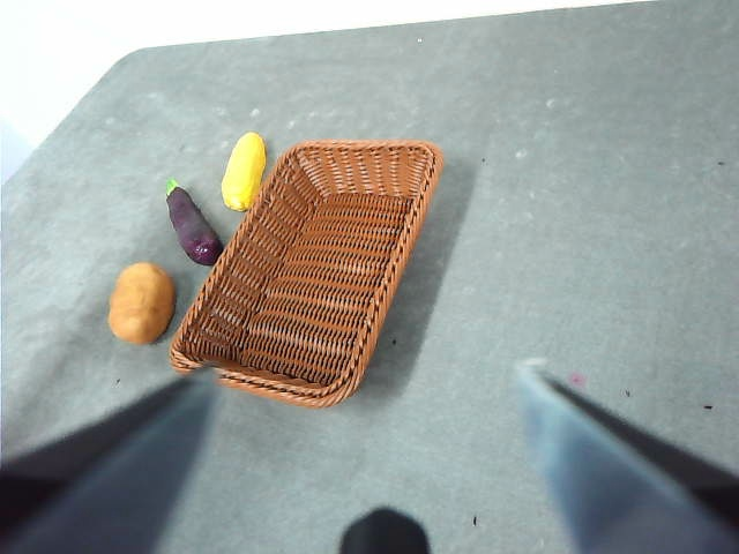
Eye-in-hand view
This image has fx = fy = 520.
| which farther the point at (363, 115) or the point at (241, 392) | point at (363, 115) |
| sensor-to-point at (447, 70) distance (cm) | 69.3 |
| the point at (69, 92) z-depth (cm) | 100.2 |
| nearer the camera, the point at (437, 507) or the point at (682, 32) | point at (437, 507) |
| the point at (682, 32) / the point at (561, 423) distance (cm) | 66.1 |
| range to the point at (561, 423) (cm) | 11.0 |
